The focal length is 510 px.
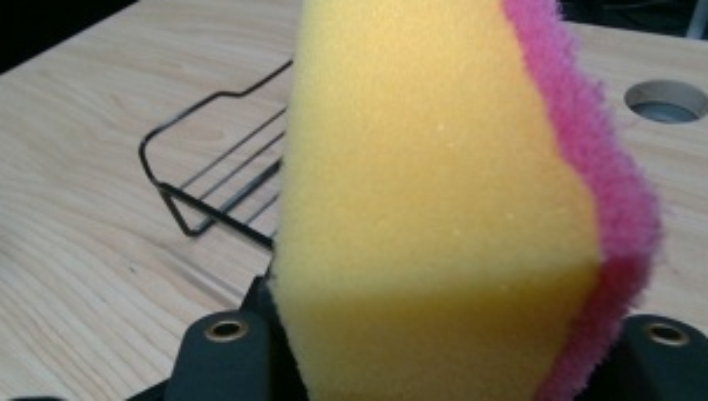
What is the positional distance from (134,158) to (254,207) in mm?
118

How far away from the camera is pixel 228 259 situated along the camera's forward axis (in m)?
0.28

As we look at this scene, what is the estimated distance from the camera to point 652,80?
33.7 centimetres

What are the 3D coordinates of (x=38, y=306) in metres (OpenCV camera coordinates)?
(-0.172, 0.058, 0.281)

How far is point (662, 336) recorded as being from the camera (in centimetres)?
7.3

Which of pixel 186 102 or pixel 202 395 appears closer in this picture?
pixel 202 395

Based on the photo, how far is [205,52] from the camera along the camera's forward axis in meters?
0.48

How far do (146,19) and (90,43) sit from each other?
62 mm

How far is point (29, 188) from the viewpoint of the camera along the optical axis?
1.196 ft

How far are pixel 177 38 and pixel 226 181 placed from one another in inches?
9.60

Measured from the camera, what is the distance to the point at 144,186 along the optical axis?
0.34m

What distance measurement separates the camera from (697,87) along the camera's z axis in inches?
12.76

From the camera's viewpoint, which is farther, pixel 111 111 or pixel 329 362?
pixel 111 111

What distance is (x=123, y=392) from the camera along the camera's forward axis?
0.23 m

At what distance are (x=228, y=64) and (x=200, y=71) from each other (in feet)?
0.08

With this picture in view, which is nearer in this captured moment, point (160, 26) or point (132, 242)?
point (132, 242)

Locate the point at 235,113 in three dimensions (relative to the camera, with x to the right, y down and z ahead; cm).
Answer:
(-8.8, -6.5, 39.1)
